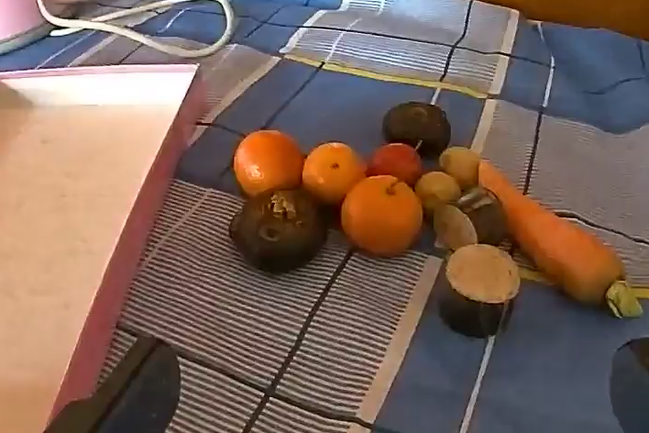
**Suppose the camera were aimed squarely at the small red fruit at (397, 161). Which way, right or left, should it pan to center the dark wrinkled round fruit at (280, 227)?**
Left

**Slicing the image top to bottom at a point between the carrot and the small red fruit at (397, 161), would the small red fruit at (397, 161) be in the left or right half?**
Left

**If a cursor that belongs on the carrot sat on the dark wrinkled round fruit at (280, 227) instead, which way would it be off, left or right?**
Left

